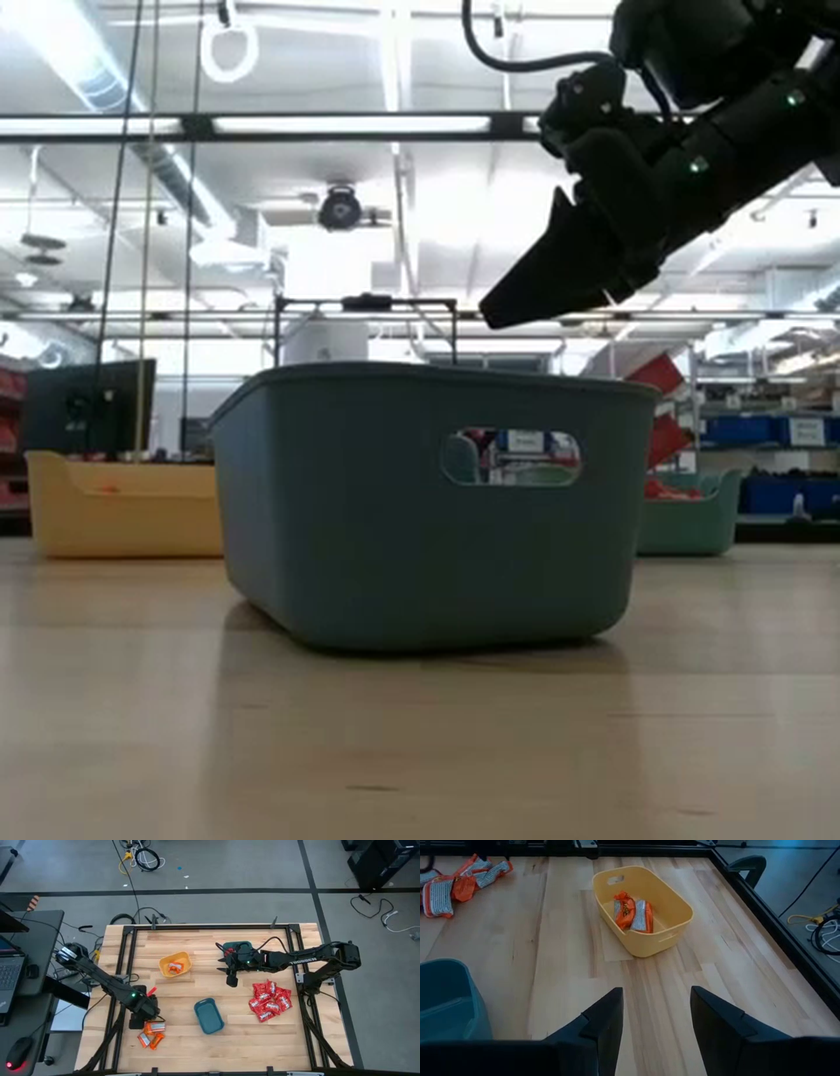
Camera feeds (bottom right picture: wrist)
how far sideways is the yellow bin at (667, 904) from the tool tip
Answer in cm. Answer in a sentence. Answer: The horizontal offset in the image from the tool tip to the yellow bin at (667, 904) is 4.6 cm right.
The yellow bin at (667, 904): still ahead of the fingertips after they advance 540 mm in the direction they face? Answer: no
